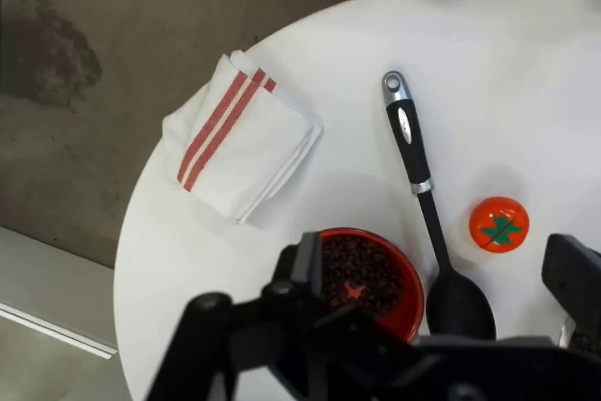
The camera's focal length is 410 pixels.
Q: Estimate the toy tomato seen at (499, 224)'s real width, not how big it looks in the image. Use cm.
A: 5.8 centimetres
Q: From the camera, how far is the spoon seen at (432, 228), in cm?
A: 44.2 centimetres
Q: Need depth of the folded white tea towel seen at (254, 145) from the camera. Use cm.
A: 44.0 centimetres
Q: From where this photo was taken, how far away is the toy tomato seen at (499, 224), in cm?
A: 41.1 centimetres
